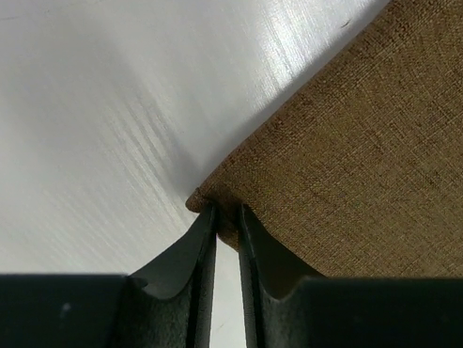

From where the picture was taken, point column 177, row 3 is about 11.9 cm away.
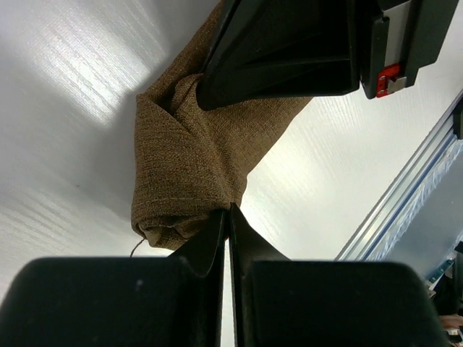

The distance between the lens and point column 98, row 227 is 16.0 cm.
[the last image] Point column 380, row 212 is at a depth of 38.4 cm.
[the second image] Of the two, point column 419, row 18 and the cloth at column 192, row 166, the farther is the cloth at column 192, row 166.
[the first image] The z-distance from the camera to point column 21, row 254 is 16.2 cm.
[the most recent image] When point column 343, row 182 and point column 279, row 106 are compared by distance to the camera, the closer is point column 279, row 106.
